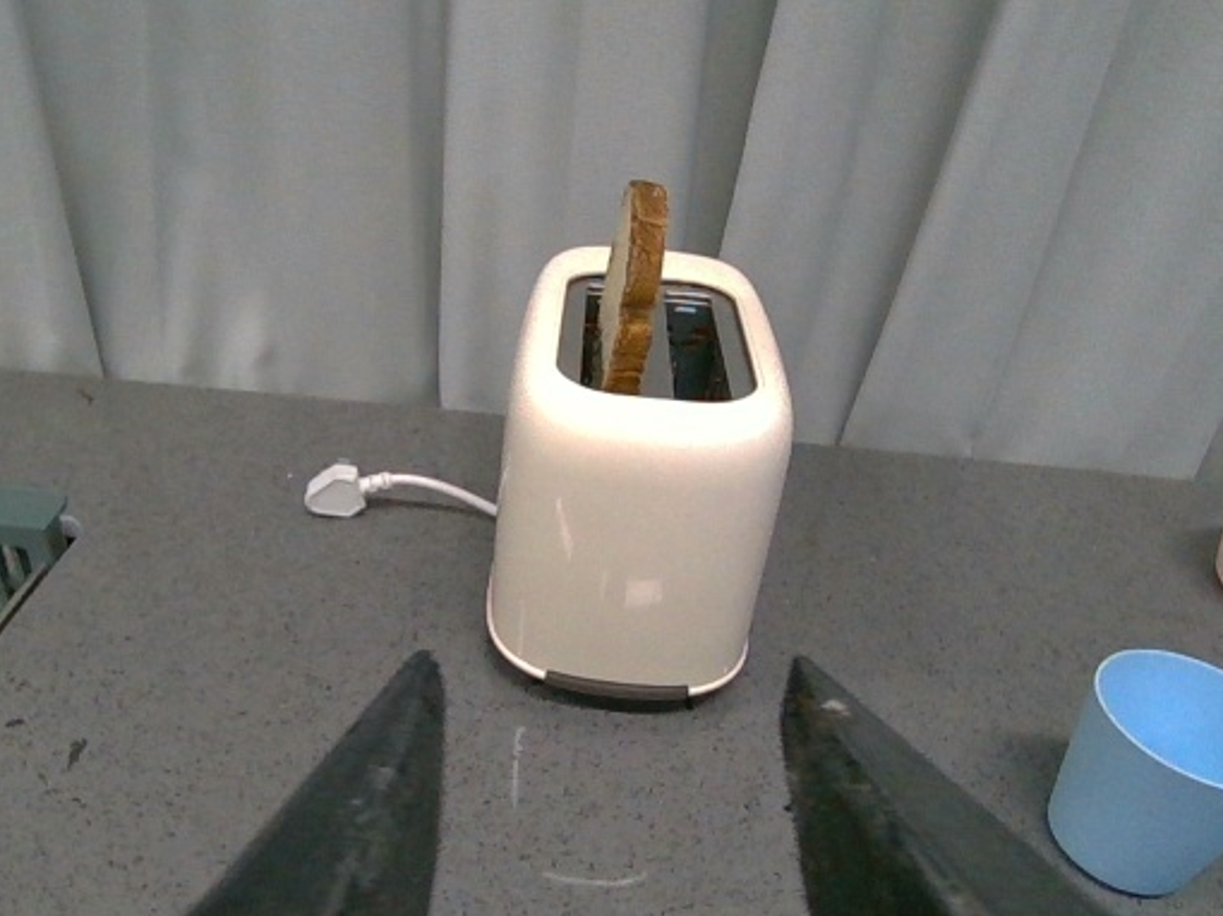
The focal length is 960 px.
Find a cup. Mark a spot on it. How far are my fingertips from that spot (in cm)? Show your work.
Where the fingertips would meet: at (609, 684), depth ~ 10.2 cm
Cup: at (1202, 794), depth ~ 36.1 cm
Forward = object depth - fingertip depth = 36.1 - 10.2 = 25.9 cm
Right of the fingertips ~ 25.3 cm
Down from the fingertips ~ 9.0 cm
Straight-line distance = sqrt(forward**2 + right**2 + down**2) = sqrt(25.9**2 + 25.3**2 + 9.0**2) = 37.3 cm
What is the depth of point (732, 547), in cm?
43.1
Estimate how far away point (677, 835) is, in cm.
42.4
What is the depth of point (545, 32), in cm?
59.0
